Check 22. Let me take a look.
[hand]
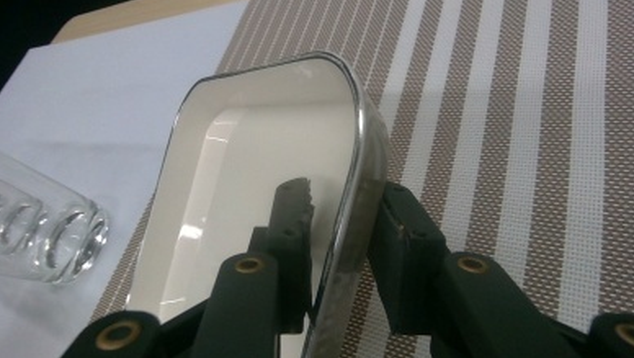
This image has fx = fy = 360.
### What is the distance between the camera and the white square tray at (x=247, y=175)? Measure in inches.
7.0

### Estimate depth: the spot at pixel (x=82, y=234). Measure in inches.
9.3

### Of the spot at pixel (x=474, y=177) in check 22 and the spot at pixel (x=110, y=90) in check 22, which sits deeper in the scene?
spot at pixel (x=110, y=90) in check 22

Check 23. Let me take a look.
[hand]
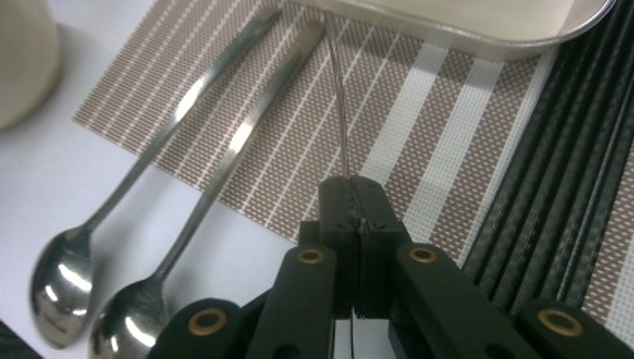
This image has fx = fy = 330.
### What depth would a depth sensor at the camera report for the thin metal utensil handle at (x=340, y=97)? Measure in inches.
5.6

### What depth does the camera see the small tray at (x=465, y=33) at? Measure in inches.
4.7

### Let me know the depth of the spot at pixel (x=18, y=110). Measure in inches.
6.5

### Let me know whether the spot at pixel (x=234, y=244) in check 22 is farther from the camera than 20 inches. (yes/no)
No

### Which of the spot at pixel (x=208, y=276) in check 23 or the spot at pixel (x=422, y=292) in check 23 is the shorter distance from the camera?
spot at pixel (x=422, y=292) in check 23

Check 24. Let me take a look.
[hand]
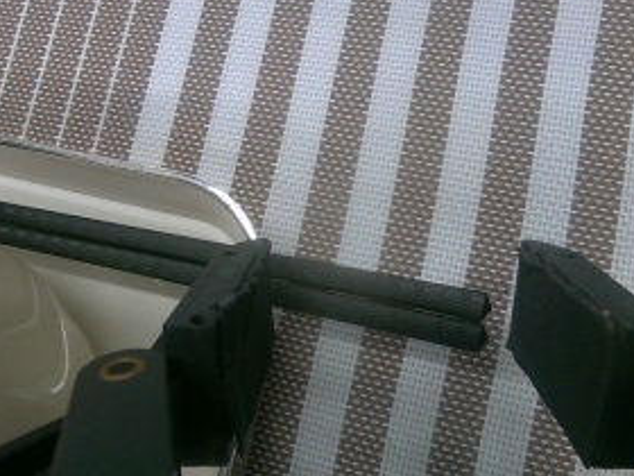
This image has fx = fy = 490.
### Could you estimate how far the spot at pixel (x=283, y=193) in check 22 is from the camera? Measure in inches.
3.9

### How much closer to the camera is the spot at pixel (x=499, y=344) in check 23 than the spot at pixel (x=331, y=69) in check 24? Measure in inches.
3.6

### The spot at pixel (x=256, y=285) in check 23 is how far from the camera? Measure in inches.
4.9

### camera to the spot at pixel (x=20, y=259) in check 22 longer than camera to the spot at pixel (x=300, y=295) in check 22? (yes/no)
Yes

